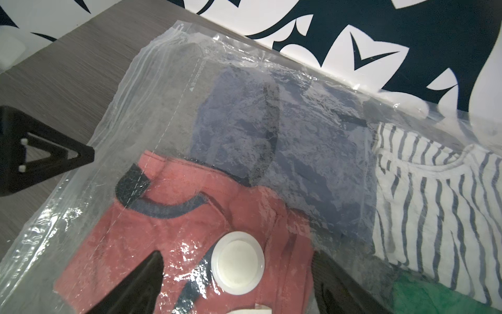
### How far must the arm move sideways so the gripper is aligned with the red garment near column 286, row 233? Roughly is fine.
52 millimetres to the right

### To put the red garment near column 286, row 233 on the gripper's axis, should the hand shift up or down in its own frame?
Down

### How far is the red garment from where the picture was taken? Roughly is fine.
Approximately 216 millimetres

